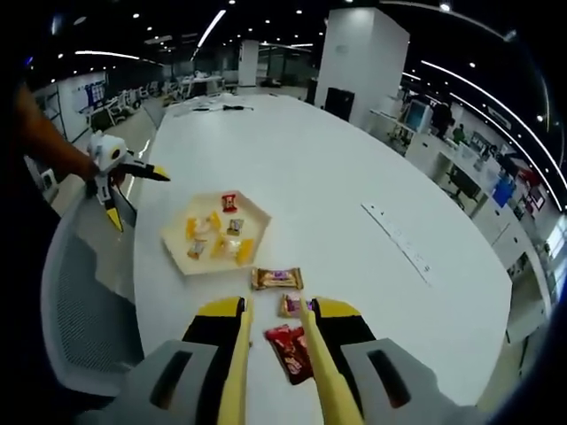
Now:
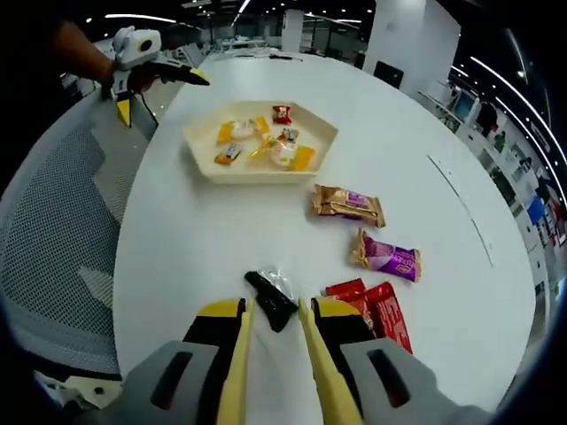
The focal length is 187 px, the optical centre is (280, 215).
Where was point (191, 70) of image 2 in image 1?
[154, 170]
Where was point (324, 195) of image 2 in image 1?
[259, 276]
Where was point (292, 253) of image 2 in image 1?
hidden
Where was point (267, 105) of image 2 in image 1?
[218, 196]
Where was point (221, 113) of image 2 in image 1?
[184, 209]
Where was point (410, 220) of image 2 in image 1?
[329, 275]
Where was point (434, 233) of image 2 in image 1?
[353, 280]
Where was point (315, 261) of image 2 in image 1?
[258, 317]
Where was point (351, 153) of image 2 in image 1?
[284, 229]
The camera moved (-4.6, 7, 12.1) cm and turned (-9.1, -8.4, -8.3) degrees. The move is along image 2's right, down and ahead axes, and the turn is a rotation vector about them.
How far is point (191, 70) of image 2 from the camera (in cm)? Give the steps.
Same point in image 1: (154, 170)
Lens distortion: too large to triangulate
Estimated depth ≈ 24.0 cm
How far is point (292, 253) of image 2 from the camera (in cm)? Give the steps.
Same point in image 1: hidden, so can't triangulate
Estimated depth ≈ 16.9 cm
